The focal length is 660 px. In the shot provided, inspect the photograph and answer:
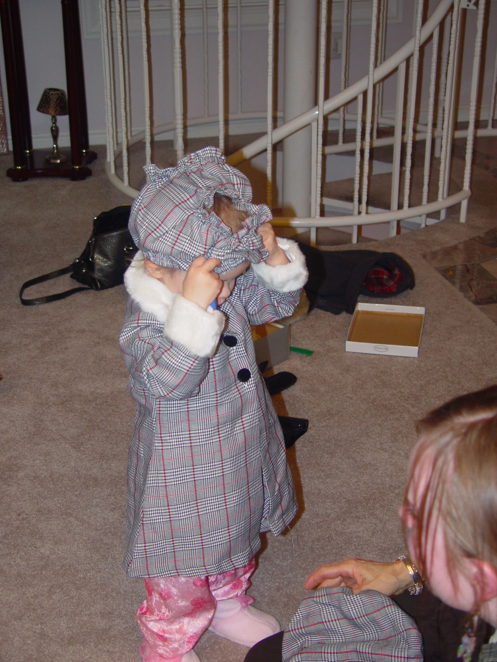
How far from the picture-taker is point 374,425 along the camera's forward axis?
161 cm

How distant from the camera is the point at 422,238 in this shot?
263 cm

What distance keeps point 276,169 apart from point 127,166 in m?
1.18

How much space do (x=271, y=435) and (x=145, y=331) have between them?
0.92 ft

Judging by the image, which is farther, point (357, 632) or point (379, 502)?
point (379, 502)

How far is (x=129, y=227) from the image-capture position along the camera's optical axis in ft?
3.19

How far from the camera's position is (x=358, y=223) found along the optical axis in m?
2.51

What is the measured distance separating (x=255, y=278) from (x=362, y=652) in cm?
57

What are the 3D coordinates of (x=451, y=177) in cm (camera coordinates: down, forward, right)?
(-76, 326, 100)

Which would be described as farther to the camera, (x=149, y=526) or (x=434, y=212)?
(x=434, y=212)

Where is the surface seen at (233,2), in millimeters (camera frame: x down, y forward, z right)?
(-1871, 3761, -85)

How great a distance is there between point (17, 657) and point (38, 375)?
85 centimetres

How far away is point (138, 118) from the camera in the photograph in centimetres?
395

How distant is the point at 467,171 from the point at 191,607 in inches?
85.4

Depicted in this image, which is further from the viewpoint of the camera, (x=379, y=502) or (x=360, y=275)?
(x=360, y=275)

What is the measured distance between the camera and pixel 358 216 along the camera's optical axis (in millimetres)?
2528

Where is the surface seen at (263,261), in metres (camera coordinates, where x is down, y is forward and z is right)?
(-0.11, 1.04, 0.02)

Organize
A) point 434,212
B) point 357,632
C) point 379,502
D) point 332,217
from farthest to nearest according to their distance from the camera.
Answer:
point 434,212
point 332,217
point 379,502
point 357,632

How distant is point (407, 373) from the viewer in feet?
5.94

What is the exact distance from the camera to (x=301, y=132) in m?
2.67

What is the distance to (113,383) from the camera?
1.77 metres

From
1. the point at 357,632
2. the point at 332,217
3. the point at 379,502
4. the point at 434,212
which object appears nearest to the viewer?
the point at 357,632

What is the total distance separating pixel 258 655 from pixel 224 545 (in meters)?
0.16
